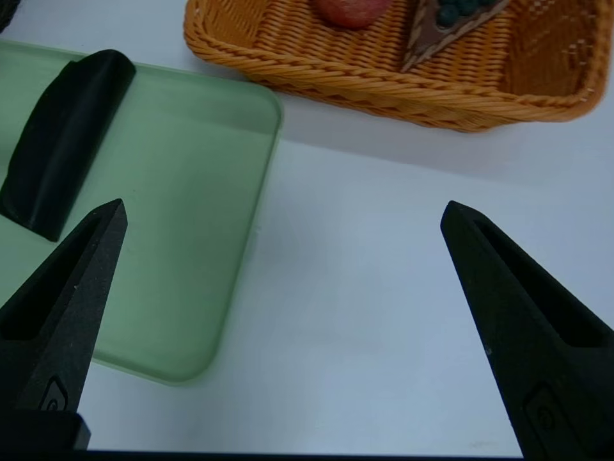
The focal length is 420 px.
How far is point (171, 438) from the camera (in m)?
0.317
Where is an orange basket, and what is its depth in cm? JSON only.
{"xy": [520, 72], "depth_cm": 34.2}
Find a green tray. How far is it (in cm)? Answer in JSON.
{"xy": [190, 141], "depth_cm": 38.3}
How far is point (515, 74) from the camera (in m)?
0.347
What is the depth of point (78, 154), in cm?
35.6
